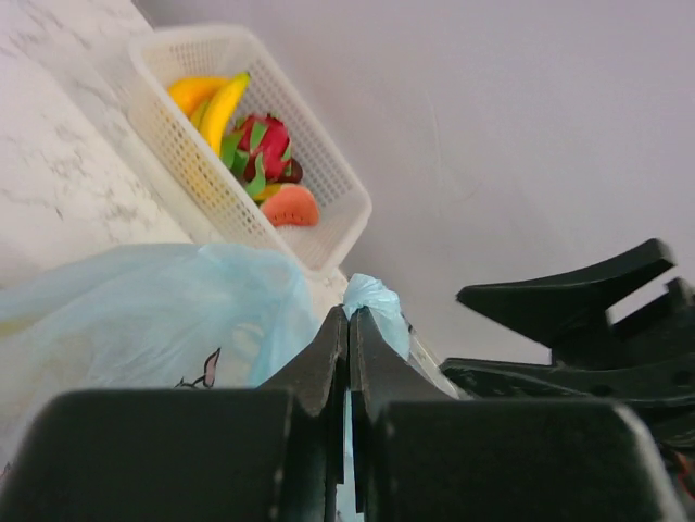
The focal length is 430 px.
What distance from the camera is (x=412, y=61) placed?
59.9cm

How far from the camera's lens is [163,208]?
52.5 centimetres

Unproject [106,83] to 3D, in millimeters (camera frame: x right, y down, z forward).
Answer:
(-313, -227, 533)

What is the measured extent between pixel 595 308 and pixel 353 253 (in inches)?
22.28

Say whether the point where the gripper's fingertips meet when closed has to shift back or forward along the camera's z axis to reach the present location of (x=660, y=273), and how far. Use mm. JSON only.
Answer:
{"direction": "forward", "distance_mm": 89}

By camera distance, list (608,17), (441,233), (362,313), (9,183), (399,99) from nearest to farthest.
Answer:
(362,313)
(9,183)
(608,17)
(399,99)
(441,233)

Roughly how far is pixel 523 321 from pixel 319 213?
497 mm

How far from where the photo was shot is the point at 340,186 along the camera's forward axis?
0.716 meters

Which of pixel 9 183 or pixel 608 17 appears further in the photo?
pixel 608 17

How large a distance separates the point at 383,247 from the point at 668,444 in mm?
599

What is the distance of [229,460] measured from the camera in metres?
0.031

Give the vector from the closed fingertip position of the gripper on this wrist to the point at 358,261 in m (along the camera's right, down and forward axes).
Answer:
(0.011, -0.020, 0.665)

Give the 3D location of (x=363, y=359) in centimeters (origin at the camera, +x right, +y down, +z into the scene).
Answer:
(0.2, 2.2, 9.8)

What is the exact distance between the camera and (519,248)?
2.229 ft

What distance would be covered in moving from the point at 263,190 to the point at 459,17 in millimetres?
343

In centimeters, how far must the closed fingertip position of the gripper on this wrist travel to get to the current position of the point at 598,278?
18.3

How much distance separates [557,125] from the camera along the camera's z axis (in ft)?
1.877

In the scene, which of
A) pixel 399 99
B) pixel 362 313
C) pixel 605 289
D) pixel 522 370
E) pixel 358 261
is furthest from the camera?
pixel 358 261

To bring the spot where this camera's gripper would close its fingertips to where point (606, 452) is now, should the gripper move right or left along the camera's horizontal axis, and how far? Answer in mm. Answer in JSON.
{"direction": "right", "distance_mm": 20}

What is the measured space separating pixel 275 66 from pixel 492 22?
319mm

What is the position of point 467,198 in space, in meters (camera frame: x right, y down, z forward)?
(0.179, -0.101, 0.670)

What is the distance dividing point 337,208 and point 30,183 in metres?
0.425

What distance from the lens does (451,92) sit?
60.1 centimetres

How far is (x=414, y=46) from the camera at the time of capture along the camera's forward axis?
58.8cm

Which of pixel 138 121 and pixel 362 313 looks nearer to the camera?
pixel 362 313

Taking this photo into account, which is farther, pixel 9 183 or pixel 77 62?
pixel 77 62

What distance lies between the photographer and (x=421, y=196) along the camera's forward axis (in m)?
0.698
